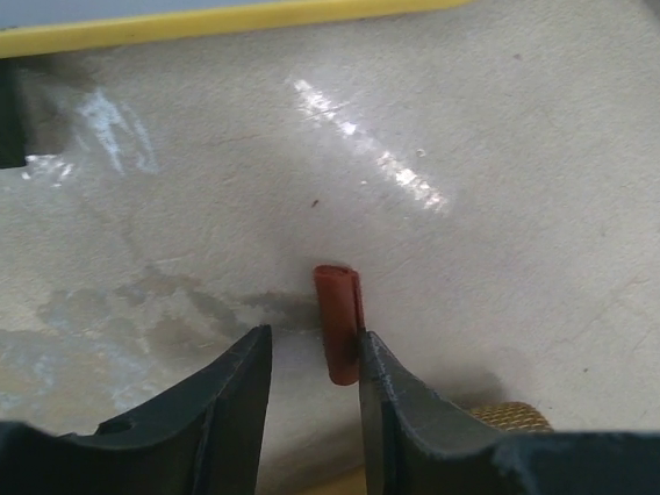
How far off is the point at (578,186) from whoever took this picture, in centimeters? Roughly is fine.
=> 15cm
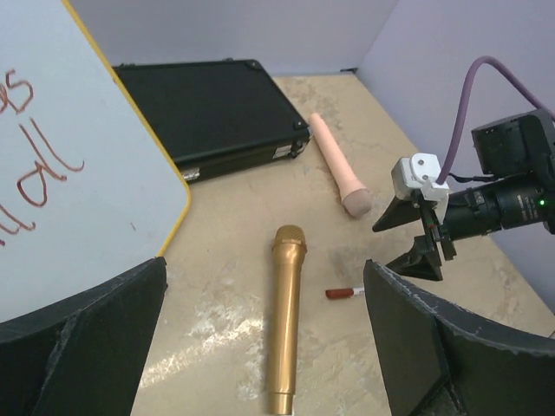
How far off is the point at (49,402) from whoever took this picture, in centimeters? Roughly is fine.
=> 8cm
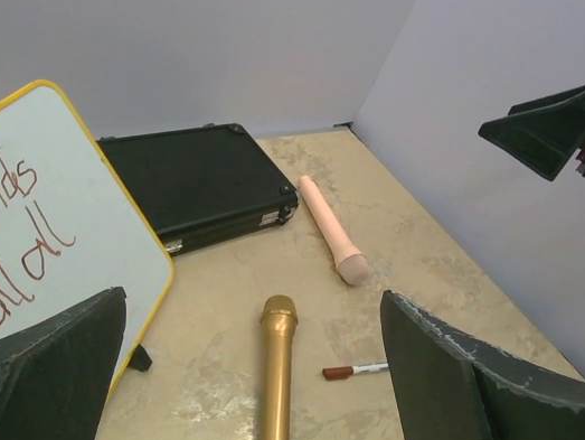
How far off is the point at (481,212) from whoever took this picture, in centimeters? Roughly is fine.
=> 86cm
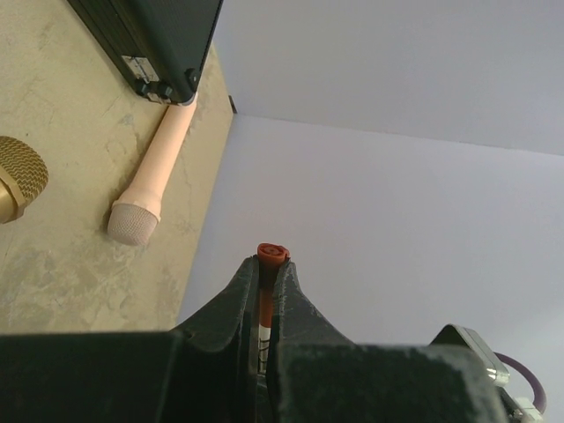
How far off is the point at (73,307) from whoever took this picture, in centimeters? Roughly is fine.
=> 33cm
